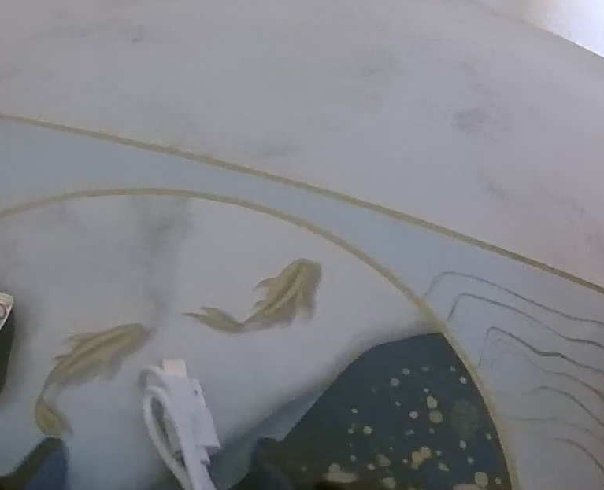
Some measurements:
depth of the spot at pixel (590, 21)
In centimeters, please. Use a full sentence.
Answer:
Measured from the camera, the spot at pixel (590, 21) is 99.4 centimeters away.
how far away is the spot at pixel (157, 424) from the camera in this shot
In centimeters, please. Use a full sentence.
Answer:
The spot at pixel (157, 424) lies at roughly 16.2 centimeters from the camera.
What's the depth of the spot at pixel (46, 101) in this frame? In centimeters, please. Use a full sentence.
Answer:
In camera coordinates, the spot at pixel (46, 101) has a depth of 26.1 centimeters.
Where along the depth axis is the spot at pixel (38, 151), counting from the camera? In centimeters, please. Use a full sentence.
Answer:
Looking through the camera, the spot at pixel (38, 151) is about 23.6 centimeters away.
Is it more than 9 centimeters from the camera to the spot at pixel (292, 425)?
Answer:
yes
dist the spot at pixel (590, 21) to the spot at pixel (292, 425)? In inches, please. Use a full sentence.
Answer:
The actual distance between the spot at pixel (590, 21) and the spot at pixel (292, 425) is close to 44.2 inches.
